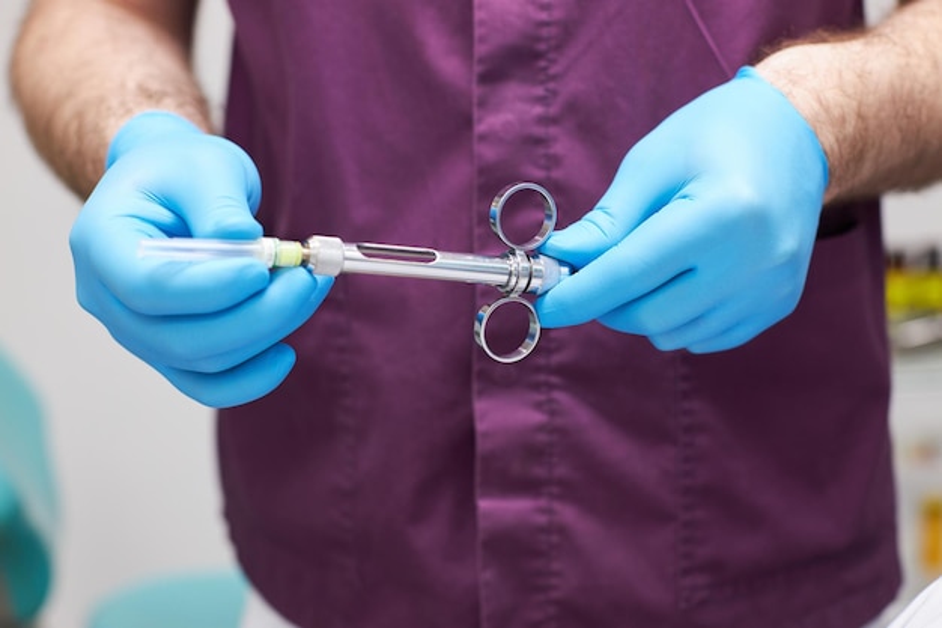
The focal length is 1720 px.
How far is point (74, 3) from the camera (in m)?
0.995
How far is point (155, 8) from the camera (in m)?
1.009
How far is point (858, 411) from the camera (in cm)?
88.9
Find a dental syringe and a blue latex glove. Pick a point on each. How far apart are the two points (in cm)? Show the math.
Dental syringe: at (375, 259), depth ≈ 71.9 cm
Blue latex glove: at (187, 298), depth ≈ 72.5 cm
Difference across the image ≈ 8.1 cm
Depth difference = 72.5 - 71.9 = 0.6 cm
Straight-line distance = sqrt(difference across the image^2 + depth difference^2) = sqrt(8.1^2 + 0.6^2) = 8.1 cm
